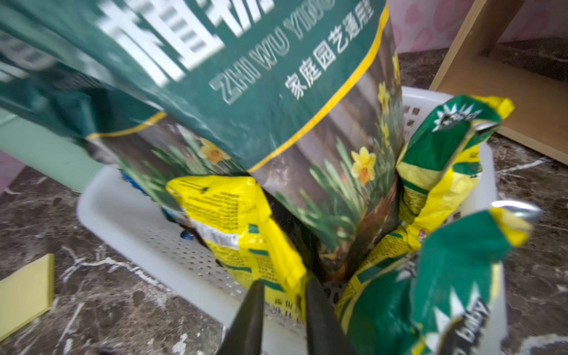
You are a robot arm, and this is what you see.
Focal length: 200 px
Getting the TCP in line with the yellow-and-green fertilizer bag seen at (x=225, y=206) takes 1.2 inches left and 1.2 inches up.
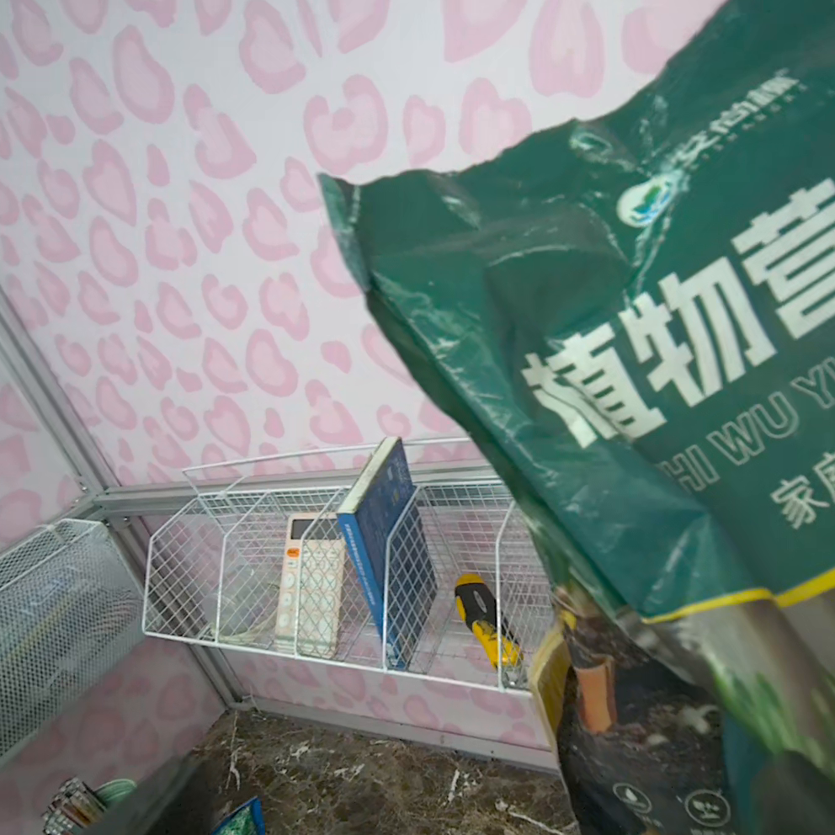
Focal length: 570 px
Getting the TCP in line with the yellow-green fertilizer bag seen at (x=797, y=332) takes 3.4 inches right and 2.0 inches up.
